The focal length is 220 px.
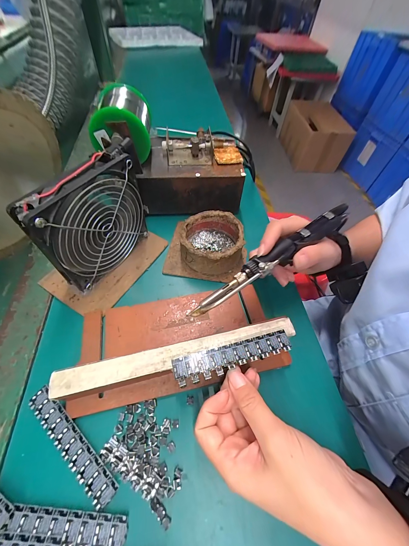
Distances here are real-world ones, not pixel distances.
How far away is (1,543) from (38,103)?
0.583 meters

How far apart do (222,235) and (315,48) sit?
259.1 centimetres

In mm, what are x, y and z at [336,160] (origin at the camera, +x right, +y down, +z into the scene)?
(1018, -870, 1702)

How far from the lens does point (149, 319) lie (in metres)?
0.248

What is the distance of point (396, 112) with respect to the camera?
1.411 m

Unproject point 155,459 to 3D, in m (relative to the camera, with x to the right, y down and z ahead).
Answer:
(-0.041, 0.156, 0.184)

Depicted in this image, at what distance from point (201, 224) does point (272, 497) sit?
282mm

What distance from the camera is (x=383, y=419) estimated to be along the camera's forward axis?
0.193 m

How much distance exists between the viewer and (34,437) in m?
0.192

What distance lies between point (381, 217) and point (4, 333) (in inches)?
20.04

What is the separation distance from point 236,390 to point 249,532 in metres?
0.102

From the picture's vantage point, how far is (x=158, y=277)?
289 mm

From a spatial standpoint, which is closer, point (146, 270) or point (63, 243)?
point (63, 243)

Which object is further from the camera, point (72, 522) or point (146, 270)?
point (146, 270)

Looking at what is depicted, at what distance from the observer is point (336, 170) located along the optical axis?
68.09 inches

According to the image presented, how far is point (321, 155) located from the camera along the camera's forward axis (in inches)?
65.96

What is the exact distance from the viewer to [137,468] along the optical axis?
7.09 inches

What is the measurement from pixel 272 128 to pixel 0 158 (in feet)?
8.737

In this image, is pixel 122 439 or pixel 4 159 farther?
pixel 4 159

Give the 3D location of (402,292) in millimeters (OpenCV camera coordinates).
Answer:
(176, 17, 196)

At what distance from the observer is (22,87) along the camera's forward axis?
1.292ft

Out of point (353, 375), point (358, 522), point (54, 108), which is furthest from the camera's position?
point (54, 108)

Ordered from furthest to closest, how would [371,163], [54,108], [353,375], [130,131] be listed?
1. [371,163]
2. [54,108]
3. [130,131]
4. [353,375]
